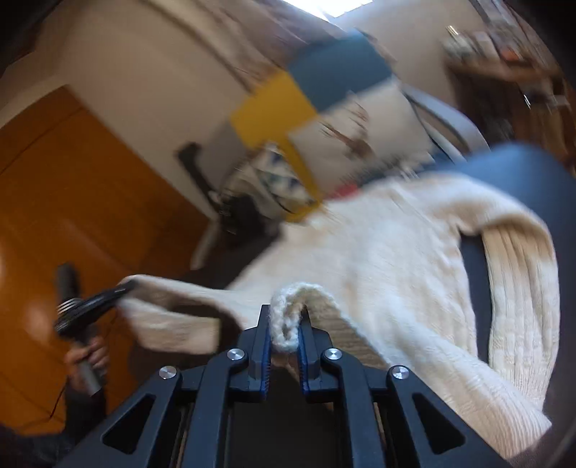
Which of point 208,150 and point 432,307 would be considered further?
point 208,150

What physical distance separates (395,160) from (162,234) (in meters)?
1.431

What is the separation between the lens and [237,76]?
0.831m

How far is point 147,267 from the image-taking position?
120.8cm

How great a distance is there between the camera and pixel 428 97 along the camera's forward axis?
452mm

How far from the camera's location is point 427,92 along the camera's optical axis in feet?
2.362

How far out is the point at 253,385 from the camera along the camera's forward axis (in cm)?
6.5

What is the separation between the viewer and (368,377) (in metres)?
0.066

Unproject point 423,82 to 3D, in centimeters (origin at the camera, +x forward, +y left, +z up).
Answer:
(68.5, -66.4, 80.6)

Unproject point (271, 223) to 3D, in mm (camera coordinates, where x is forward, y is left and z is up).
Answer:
(1044, 68, 121)

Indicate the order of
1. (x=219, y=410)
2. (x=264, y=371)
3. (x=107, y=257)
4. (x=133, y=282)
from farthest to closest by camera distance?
(x=107, y=257) → (x=133, y=282) → (x=264, y=371) → (x=219, y=410)

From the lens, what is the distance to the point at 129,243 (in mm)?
1151

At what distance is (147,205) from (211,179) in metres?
0.575

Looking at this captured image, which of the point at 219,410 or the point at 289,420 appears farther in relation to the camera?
the point at 289,420

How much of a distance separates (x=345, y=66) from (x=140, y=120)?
135.9 cm

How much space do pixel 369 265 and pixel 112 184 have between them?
161.7 cm

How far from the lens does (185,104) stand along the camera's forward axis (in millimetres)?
1028

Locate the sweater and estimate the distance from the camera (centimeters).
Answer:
[396,259], 25.2 centimeters
